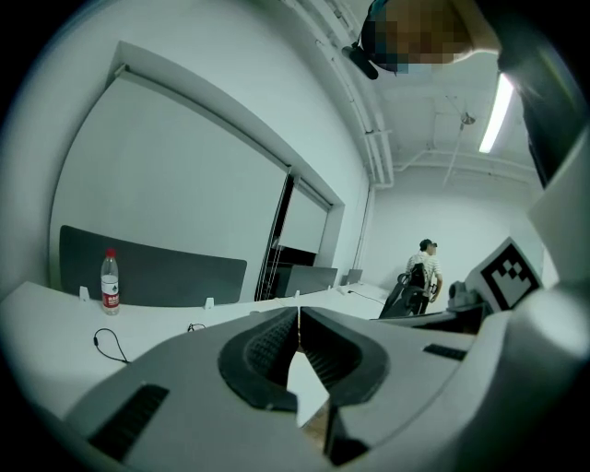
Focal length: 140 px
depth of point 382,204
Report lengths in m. ~2.47 metres
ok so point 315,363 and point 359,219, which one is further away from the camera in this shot point 359,219
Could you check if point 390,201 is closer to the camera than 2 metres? no
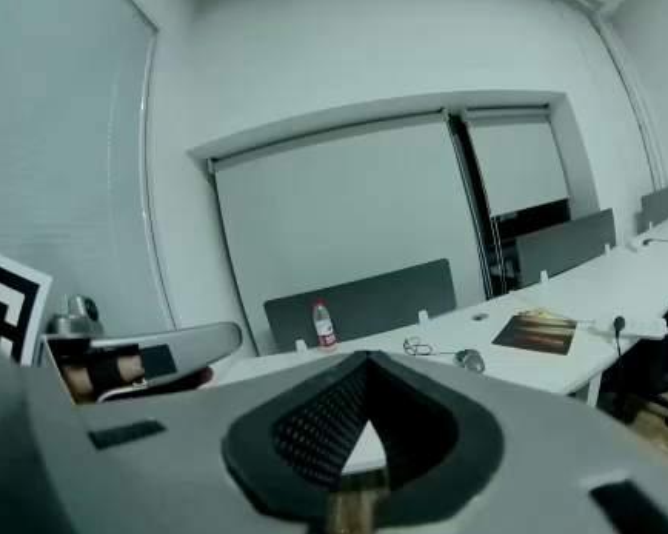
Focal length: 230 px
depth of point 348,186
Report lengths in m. ~1.06 metres
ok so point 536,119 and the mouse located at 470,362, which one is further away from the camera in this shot point 536,119
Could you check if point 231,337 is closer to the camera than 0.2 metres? yes
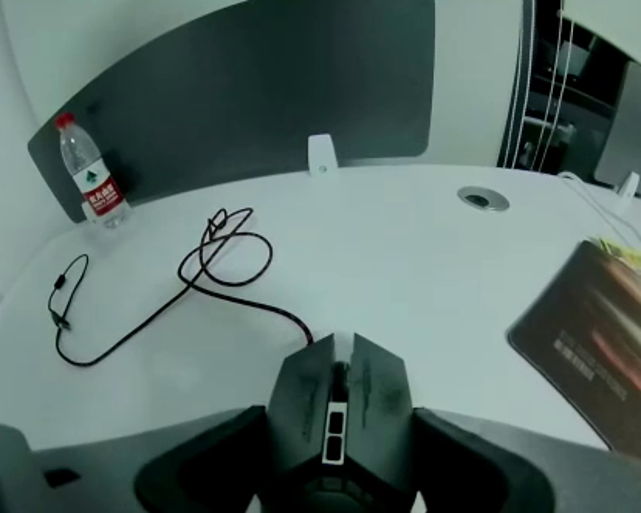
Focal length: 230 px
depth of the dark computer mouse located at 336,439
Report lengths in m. ~0.08 metres
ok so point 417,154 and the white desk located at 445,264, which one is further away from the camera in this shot point 417,154
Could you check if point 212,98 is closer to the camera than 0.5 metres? yes
